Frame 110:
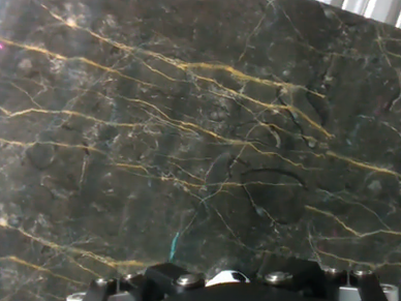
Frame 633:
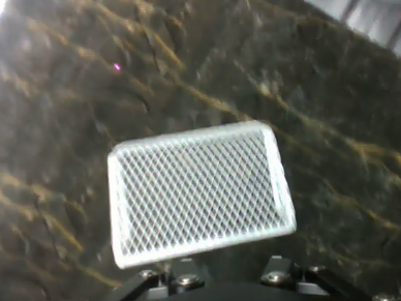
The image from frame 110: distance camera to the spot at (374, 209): 32 centimetres
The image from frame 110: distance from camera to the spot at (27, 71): 34 centimetres
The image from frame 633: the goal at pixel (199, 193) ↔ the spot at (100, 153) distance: 8 centimetres
